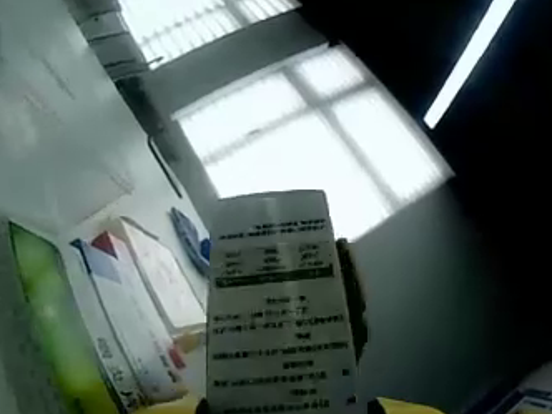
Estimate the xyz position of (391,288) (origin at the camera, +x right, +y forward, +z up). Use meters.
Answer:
(0.834, 2.397, -0.583)

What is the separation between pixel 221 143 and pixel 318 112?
2.851 feet

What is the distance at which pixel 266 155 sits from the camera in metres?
2.866

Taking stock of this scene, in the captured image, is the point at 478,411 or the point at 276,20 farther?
the point at 276,20

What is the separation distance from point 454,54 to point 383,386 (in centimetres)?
233.7

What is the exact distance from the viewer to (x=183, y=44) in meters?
3.249

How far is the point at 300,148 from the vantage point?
2.885m

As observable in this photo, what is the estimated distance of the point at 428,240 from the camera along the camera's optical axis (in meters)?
2.525

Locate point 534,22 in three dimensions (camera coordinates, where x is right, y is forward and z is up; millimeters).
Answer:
(1365, 1323, 1052)

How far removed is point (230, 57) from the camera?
123.77 inches

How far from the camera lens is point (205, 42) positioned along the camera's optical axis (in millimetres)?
3241

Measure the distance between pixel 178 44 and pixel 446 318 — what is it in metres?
3.524

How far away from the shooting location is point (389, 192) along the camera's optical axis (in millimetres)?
2726

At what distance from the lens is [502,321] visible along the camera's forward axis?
2.306 meters

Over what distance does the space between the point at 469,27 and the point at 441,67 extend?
0.431 meters

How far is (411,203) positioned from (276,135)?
123.4 cm

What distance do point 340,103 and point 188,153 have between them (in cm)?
136.7

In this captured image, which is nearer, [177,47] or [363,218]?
[363,218]

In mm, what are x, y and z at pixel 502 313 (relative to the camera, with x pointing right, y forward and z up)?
(1844, 2329, -834)

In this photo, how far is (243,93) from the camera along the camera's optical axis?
305.2cm
